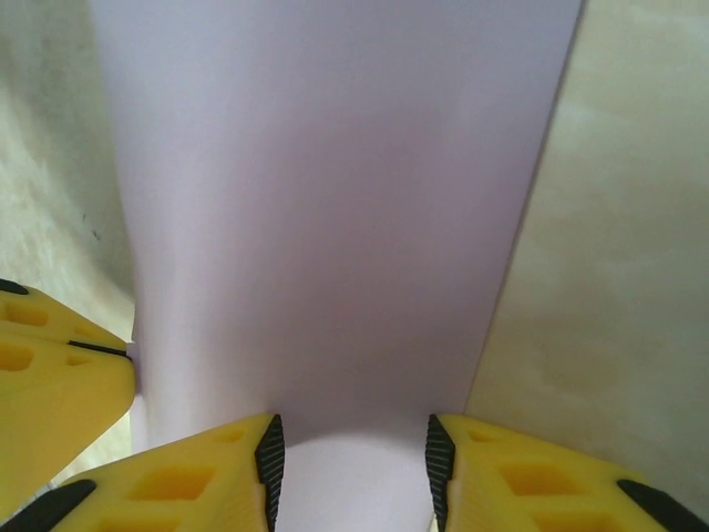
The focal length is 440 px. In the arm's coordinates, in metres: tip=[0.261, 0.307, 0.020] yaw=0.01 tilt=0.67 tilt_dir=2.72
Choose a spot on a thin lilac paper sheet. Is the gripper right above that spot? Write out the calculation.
Thin lilac paper sheet: at (326, 157)
Spot straight below the gripper: (377, 419)
Offset right in the image: about -0.011 m
Offset up in the image: about 0.059 m
Image right, in the arm's axes = (cos(yaw), sin(yaw)) = (cos(0.01), sin(0.01)) = (1.000, 0.010)
Image up, in the arm's axes = (-sin(yaw), cos(yaw)) = (-0.010, 1.000)
Move = offset right * image right + offset up * image up = -0.011 * (1.000, 0.010) + 0.059 * (-0.010, 1.000) = (-0.012, 0.059) m
New position = tip + move = (0.261, 0.307) + (-0.012, 0.059) = (0.249, 0.366) m
Length of the move = sqrt((-0.012)^2 + 0.059^2) = 0.060 m
Lined up (within 0.02 m)? 0.060 >= 0.02, so no
